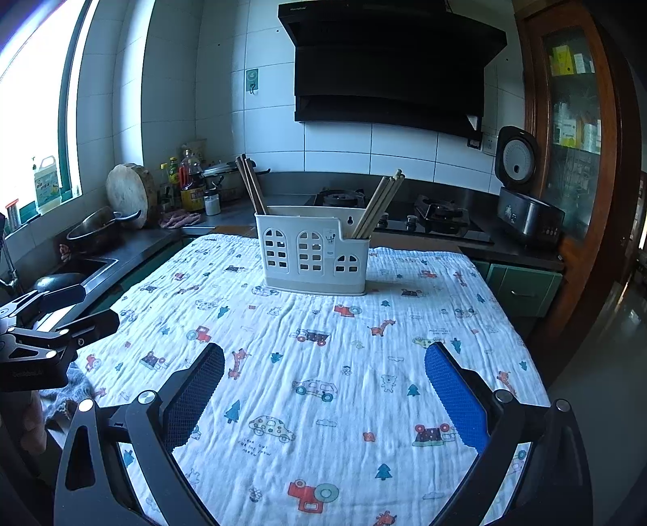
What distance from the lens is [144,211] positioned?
776mm

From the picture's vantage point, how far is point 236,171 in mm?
1059

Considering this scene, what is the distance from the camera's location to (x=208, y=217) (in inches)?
36.77

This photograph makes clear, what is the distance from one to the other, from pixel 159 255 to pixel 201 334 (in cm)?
58.9

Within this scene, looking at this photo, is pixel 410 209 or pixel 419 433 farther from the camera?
pixel 410 209

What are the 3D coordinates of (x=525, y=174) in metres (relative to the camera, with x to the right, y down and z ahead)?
(0.972, -0.485, 0.822)

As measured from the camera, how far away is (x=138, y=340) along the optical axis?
0.317 m

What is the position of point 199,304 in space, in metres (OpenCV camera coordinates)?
(-0.220, 0.053, 0.408)

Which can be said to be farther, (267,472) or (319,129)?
(319,129)

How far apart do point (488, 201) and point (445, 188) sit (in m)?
0.264

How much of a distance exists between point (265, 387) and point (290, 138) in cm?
117.6

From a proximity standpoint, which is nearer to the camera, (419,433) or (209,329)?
(419,433)

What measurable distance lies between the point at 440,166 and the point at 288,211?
984 mm

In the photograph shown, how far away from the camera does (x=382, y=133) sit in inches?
40.54

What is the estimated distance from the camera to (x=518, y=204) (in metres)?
0.736

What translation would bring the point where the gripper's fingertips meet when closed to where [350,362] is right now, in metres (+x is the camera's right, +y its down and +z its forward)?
(0.035, 0.077, 0.180)

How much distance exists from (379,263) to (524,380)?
390 millimetres

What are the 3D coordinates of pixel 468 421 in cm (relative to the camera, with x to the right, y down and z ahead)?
(4.7, 4.7, 6.1)

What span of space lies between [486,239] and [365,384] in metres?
0.796

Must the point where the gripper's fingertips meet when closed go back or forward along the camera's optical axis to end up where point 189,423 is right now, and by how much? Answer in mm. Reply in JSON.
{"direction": "back", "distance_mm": 60}

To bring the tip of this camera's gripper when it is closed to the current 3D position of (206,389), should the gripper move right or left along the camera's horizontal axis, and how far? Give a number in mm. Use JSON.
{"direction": "left", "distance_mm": 49}

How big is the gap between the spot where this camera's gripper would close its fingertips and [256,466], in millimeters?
172

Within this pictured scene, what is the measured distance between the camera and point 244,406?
0.810 feet

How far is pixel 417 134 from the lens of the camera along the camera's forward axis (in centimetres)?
99.5

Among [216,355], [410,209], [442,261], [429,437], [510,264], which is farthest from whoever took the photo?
[410,209]

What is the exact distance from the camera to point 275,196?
1191 mm

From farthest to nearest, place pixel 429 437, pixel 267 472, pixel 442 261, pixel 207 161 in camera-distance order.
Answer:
1. pixel 207 161
2. pixel 442 261
3. pixel 429 437
4. pixel 267 472
